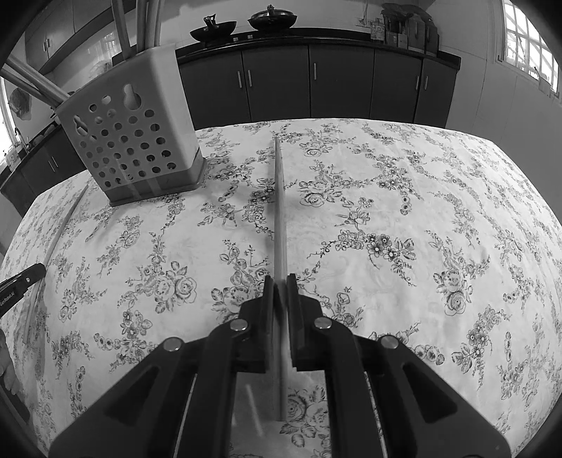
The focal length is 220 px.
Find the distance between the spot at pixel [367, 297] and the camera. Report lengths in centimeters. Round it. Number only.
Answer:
12
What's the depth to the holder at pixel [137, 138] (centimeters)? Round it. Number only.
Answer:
15
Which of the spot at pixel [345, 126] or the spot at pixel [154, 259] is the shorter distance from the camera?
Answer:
spot at pixel [154, 259]
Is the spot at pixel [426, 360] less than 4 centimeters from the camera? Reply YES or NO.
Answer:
NO.
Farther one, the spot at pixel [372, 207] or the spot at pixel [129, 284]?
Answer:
spot at pixel [372, 207]
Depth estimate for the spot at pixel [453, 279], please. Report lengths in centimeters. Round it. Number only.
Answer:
12
